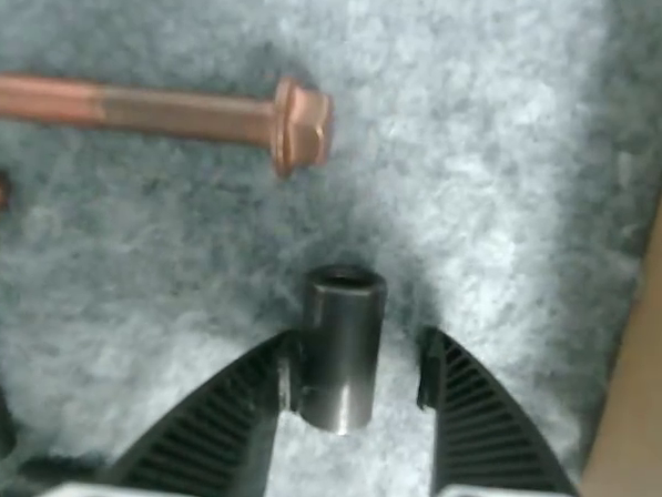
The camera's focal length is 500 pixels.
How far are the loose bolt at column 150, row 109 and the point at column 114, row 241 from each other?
3.3 cm
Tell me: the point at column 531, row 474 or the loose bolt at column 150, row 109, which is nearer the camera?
the point at column 531, row 474
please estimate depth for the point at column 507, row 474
7.9 cm
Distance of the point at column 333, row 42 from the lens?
10.3 cm
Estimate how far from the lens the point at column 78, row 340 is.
12.2 cm
